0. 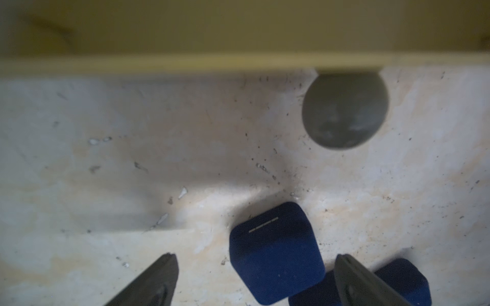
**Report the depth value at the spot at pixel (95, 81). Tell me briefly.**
7.4 centimeters from the camera.

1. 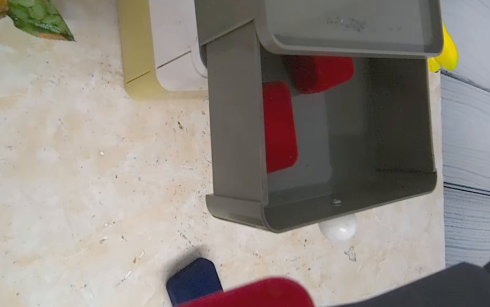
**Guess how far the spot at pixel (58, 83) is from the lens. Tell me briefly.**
Roughly 32.5 centimeters.

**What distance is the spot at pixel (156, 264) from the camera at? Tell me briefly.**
About 39.0 centimeters from the camera.

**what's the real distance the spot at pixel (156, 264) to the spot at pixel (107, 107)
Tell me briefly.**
About 15.9 centimeters.

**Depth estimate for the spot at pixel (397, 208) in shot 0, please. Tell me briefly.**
13.9 centimeters.

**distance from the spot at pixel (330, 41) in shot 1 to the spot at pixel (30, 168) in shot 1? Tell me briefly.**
About 26.5 centimeters.

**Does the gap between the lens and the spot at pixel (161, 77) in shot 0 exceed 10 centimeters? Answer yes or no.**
no

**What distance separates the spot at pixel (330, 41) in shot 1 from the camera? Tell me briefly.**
Close to 24.1 centimeters.

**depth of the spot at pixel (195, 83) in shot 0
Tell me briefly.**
8.0 centimeters from the camera.

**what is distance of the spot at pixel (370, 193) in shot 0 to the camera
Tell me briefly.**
Its depth is about 12.7 centimeters.

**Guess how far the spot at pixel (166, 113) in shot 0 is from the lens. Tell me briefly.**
Roughly 8.3 centimeters.

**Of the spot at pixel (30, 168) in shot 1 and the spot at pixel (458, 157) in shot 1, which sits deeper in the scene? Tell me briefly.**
The spot at pixel (458, 157) in shot 1 is deeper.

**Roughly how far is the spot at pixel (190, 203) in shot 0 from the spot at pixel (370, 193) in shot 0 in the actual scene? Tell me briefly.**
12.8 centimeters or so.

